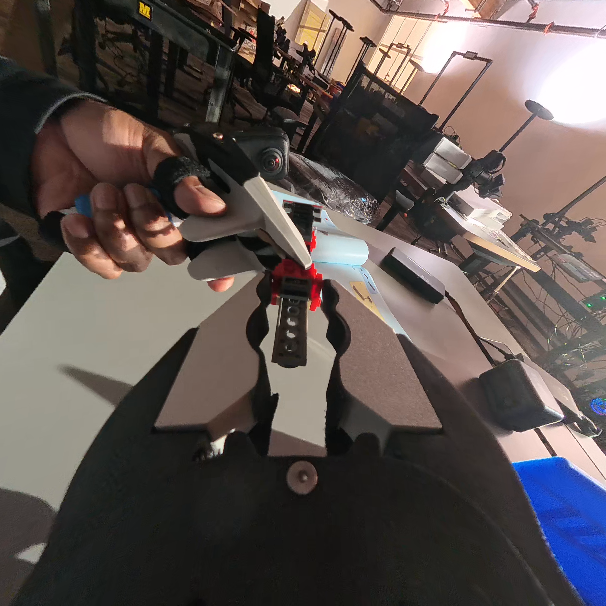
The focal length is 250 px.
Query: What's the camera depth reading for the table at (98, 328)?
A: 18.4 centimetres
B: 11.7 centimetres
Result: A
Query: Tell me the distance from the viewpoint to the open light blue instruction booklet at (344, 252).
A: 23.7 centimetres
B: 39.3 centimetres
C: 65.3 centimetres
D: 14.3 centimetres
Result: B
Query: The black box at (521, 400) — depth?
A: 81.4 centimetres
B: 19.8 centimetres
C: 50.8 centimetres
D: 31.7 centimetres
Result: D
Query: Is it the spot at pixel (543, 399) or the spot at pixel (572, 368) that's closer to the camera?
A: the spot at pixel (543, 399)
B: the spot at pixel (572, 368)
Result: A
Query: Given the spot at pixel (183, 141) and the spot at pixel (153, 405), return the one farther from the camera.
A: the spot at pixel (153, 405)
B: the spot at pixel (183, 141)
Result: B
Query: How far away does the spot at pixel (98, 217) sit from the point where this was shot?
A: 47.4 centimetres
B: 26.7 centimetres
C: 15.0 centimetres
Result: C
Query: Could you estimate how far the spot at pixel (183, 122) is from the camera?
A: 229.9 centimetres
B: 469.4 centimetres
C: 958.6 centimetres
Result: A
